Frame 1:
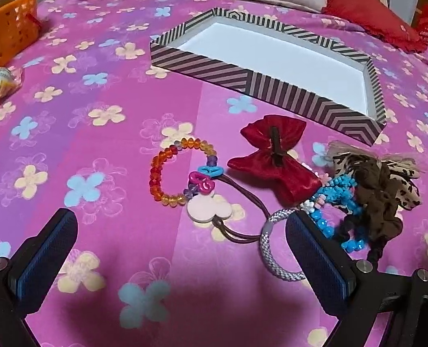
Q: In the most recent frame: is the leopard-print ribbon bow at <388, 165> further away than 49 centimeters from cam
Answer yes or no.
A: No
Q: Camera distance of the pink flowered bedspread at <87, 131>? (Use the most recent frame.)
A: Depth: 24.4 centimeters.
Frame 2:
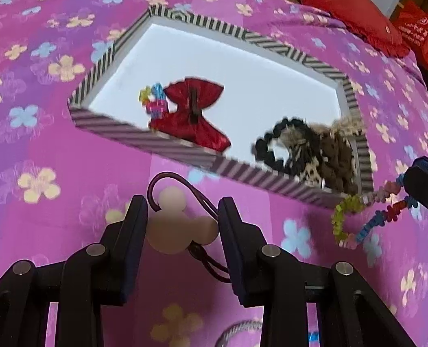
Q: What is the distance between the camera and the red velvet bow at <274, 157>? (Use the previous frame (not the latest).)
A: The depth is 21.5 centimeters.
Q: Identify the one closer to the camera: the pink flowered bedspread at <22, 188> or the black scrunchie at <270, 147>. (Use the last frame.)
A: The pink flowered bedspread sits closer.
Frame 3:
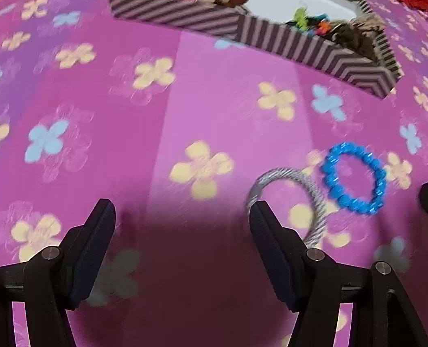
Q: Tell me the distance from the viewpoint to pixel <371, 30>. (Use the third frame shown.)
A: Roughly 23.6 centimeters.
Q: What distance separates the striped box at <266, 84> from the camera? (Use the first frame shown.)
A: About 28.0 centimeters from the camera.
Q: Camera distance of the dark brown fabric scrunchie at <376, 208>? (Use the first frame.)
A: Estimated at 17.8 centimeters.
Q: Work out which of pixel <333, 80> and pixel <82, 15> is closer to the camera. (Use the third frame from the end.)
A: Pixel <333, 80> is closest.
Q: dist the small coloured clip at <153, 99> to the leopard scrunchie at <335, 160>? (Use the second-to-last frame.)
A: Straight line: 21.1 centimeters.
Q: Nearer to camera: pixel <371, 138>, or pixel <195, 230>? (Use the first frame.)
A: Looks like pixel <195, 230>.
